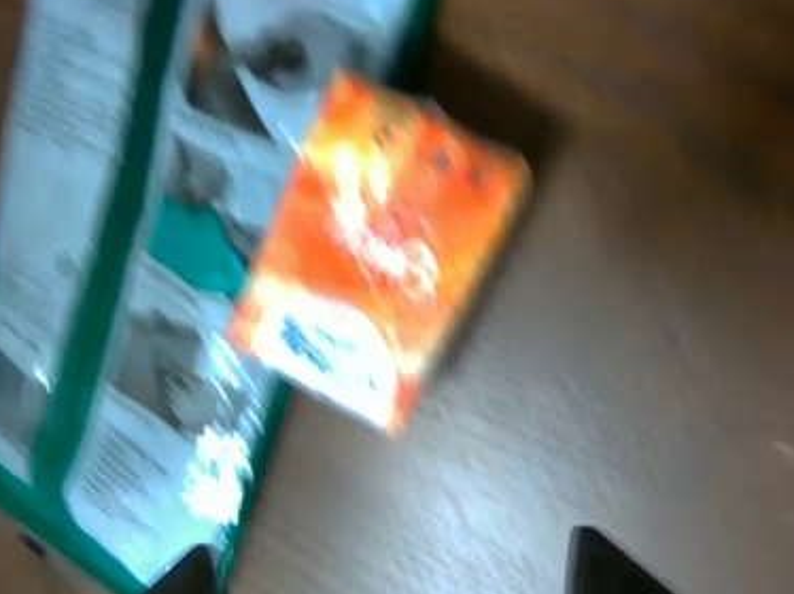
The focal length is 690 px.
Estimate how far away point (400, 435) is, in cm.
20.3
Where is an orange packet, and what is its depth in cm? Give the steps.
Position in the image: (402, 196)
Endpoints: (300, 383), (442, 115)
Size in the image = sqrt((442 - 300)^2 + (383 - 115)^2) = 303 px
Real size: about 7.4 cm
Depth = focal length * real size / size in the image = 690 * 7.4 / 303 = 16.9 cm
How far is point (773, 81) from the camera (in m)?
0.151
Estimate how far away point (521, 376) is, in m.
0.186
